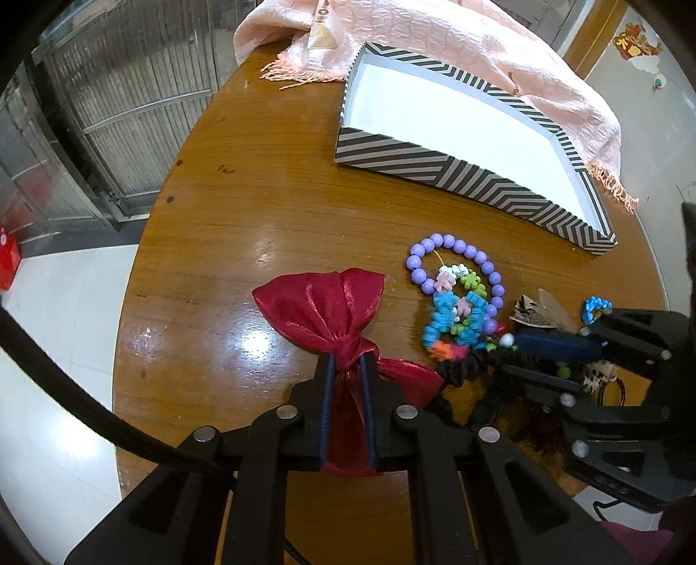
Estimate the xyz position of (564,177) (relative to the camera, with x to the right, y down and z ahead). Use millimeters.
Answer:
(309, -164, 262)

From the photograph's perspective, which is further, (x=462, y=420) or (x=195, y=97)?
(x=195, y=97)

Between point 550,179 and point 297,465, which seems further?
point 550,179

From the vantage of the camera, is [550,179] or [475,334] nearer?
[475,334]

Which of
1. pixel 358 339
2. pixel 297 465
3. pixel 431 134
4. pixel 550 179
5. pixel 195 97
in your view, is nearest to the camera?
pixel 297 465

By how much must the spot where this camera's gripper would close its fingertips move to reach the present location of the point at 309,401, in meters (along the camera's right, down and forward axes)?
(-0.013, 0.003, -0.044)

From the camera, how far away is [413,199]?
0.190 meters

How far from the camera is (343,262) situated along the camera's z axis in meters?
0.163

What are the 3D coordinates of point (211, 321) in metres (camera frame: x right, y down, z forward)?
(-0.079, 0.017, 0.139)

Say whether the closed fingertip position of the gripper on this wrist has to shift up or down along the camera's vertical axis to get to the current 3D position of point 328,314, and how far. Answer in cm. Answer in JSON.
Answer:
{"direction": "up", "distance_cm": 2.4}

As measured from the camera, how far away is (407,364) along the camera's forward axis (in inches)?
5.02

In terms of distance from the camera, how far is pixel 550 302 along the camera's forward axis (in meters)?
0.142

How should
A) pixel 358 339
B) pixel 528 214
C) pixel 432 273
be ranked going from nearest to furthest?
pixel 358 339
pixel 432 273
pixel 528 214

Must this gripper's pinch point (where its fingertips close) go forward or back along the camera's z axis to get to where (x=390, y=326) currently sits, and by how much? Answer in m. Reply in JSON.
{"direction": "forward", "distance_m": 0.023}

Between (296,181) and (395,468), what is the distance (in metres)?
0.182

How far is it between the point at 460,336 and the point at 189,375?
15.5cm

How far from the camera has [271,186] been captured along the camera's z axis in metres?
0.175

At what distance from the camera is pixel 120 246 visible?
93.2cm

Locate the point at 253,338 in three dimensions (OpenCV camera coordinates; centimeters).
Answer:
(-5.3, 2.6, 14.0)

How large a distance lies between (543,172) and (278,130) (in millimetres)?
315

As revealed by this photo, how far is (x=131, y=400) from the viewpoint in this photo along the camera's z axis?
0.113m

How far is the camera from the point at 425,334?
0.146 metres

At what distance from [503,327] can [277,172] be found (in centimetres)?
19.2

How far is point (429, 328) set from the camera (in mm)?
144

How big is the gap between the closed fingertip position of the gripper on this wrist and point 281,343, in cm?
3.9

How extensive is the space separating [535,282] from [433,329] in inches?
4.74

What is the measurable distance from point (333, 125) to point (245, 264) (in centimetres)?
15.3
